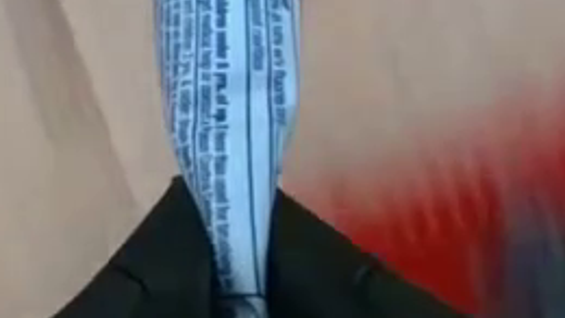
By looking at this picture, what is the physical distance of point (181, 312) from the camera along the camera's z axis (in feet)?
0.216

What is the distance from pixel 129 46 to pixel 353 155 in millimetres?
100

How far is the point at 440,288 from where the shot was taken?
0.259 meters

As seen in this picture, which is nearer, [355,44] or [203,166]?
[203,166]

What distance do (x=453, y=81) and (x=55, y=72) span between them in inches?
6.28

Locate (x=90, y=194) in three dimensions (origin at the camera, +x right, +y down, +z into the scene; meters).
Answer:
(-0.080, 0.015, 0.287)

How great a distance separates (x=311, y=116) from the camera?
0.271m

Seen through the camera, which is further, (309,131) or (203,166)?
(309,131)

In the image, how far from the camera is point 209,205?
88mm

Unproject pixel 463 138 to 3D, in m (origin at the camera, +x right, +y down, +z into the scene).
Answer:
(0.061, -0.008, 0.261)

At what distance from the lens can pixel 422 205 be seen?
0.861 feet

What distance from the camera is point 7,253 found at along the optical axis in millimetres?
294

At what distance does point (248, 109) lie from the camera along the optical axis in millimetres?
91

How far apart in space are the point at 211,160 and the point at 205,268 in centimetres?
1.8

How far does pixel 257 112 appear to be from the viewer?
0.092m

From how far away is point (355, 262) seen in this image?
0.261 feet

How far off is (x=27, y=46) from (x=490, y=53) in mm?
186

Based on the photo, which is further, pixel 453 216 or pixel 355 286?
pixel 453 216

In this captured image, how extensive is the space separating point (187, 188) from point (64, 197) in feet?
0.679

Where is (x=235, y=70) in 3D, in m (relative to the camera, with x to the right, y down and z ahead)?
(-0.006, -0.011, 0.092)

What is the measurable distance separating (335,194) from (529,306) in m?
0.070
